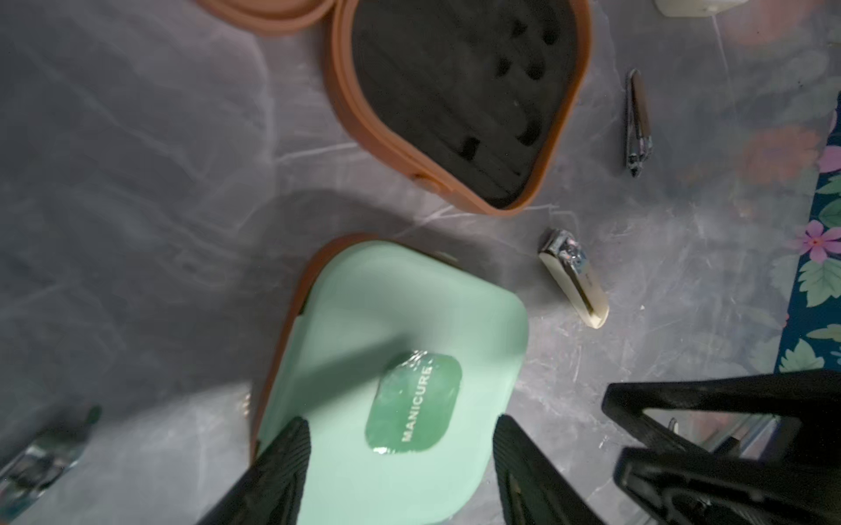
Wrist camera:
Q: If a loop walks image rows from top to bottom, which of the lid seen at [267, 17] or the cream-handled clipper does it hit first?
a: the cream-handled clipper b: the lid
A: b: the lid
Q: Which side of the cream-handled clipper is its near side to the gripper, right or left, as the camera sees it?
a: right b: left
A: b: left
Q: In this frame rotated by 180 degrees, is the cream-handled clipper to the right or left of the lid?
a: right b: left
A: b: left
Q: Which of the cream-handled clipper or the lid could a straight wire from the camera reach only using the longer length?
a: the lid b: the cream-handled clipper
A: b: the cream-handled clipper
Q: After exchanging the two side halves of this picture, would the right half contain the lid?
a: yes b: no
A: a: yes
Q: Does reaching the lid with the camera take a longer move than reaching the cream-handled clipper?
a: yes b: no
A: b: no
